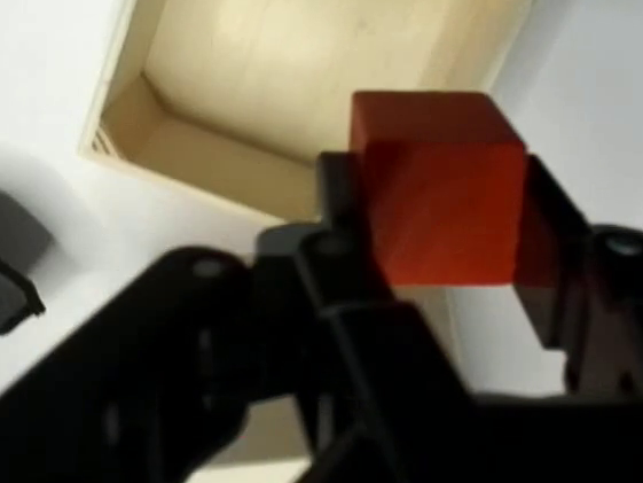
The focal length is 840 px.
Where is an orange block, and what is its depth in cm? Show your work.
Pixel: (442, 205)
Edges: (361, 188), (539, 189)
Span in the image = √((539 - 361)² + (189 - 188)²) = 178 px
Real span ≈ 3.2 cm
Distance = focal length × real span / span in the image = 840 × 3.2 / 178 = 15.1 cm
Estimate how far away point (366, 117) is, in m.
0.17
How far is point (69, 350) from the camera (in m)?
0.10
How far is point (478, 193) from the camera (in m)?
0.15
